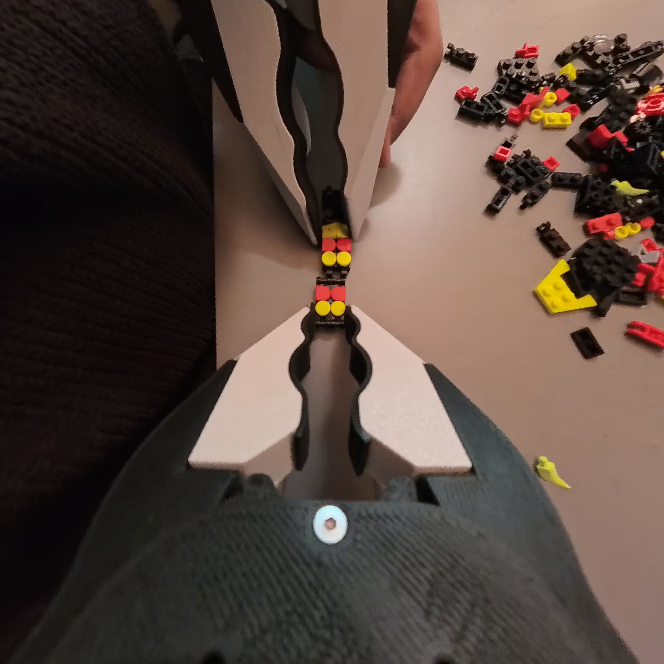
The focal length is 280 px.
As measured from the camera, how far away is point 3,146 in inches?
2.88

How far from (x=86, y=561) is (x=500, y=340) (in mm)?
178

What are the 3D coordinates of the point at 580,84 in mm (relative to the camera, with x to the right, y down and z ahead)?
(166, -165, 186)

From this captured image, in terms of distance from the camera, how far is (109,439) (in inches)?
4.44

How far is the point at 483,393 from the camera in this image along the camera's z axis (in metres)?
0.150

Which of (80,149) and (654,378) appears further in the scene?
(654,378)

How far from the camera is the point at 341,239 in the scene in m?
0.157

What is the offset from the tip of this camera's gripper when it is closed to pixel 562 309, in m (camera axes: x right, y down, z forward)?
(0.129, 0.002, 0.003)

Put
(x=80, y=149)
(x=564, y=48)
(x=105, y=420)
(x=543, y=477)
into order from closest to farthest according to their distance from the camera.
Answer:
1. (x=80, y=149)
2. (x=105, y=420)
3. (x=543, y=477)
4. (x=564, y=48)

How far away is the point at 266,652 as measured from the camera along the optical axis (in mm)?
37

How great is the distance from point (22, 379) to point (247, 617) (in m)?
0.110

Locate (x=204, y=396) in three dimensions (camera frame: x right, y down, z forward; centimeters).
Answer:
(-3.7, 1.9, 8.1)

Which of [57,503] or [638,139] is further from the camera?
[638,139]

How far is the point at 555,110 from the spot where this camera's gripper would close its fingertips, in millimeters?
199

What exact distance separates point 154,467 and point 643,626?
0.226 m

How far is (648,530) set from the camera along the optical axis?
0.138 meters

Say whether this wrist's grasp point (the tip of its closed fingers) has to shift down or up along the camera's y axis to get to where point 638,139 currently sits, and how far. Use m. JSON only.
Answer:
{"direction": "up", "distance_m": 0.106}

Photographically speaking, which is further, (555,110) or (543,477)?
(555,110)

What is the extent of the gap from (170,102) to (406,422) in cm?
16.9

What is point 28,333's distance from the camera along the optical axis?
92 millimetres

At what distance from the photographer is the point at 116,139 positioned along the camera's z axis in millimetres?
96

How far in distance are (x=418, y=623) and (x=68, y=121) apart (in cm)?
14.5

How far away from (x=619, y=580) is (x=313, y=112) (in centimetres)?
30.6

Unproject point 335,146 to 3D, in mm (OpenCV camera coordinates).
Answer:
(2, -118, 177)

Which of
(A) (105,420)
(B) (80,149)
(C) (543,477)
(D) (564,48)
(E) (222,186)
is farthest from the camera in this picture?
(D) (564,48)

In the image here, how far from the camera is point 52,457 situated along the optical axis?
0.101 meters

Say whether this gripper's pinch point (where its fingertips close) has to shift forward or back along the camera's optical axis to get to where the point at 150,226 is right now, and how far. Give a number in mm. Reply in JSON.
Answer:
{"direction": "back", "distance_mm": 36}
